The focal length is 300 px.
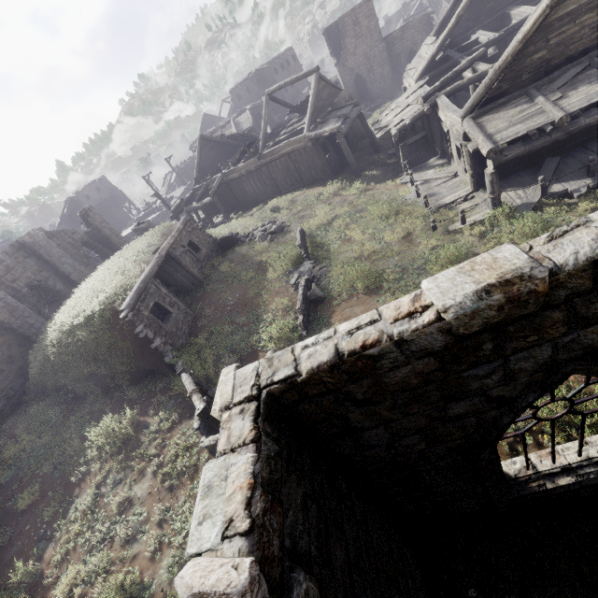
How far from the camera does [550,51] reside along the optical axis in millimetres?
10898

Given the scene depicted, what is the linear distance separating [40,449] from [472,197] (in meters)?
20.0

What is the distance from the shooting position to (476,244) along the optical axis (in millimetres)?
11570

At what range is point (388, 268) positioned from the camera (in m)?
12.4

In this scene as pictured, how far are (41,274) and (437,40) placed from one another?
28027mm

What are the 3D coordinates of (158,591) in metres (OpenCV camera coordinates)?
(-2.99, 6.24, 6.37)

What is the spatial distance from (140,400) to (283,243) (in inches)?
401

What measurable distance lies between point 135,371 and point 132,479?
3.97m

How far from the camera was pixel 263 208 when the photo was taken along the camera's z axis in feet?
77.9

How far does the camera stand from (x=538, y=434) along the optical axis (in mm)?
6051

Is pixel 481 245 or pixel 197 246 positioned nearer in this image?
pixel 481 245

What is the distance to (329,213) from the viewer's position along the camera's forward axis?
17828 millimetres

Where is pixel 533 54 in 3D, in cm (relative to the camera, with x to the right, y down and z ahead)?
(863, -898, 1098)

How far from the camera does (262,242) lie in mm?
17594

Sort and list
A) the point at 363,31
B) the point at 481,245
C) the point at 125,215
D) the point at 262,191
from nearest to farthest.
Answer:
the point at 481,245 < the point at 262,191 < the point at 363,31 < the point at 125,215

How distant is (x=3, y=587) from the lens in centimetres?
709

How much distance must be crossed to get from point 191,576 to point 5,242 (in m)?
53.2

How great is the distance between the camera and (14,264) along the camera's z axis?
1593cm

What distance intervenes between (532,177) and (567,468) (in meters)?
12.7

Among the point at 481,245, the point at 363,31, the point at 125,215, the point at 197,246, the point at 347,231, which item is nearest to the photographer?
the point at 481,245

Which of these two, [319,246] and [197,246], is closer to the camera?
[319,246]

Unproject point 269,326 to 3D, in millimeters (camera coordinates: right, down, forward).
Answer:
(-1081, 1013, 10984)

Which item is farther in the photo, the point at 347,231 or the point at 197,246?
the point at 197,246
